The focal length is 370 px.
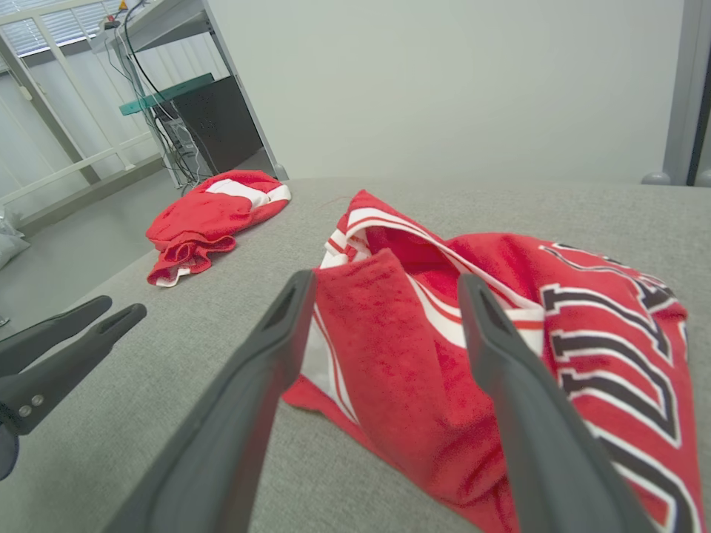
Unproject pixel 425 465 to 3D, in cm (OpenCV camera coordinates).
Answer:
(2.5, 7.2, 12.9)

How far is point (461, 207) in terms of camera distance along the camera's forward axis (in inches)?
13.60

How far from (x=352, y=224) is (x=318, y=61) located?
727 millimetres

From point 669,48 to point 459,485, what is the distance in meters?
0.59

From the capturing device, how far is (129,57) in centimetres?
168.6

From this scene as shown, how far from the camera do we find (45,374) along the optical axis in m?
0.17

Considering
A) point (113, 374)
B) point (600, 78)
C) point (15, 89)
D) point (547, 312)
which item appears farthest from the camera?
point (15, 89)

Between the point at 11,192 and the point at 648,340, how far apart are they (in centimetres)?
298.1

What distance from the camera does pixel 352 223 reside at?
0.21 m

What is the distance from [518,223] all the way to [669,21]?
0.39 meters

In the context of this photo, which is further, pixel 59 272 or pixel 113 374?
pixel 59 272

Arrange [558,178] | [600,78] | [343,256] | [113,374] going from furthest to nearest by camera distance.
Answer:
1. [558,178]
2. [600,78]
3. [113,374]
4. [343,256]

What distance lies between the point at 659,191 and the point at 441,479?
315 mm

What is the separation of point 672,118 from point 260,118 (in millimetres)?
966

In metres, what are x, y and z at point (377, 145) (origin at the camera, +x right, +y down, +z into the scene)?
(0.048, -0.280, 0.826)

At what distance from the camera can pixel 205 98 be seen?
191.7 centimetres

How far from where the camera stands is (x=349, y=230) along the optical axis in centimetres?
21.5

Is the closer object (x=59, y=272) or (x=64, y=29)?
(x=59, y=272)

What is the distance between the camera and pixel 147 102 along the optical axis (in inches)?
67.27

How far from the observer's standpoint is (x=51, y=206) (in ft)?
7.63

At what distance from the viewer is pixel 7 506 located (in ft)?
0.78

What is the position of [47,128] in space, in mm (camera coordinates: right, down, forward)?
(-1830, -823, 2237)
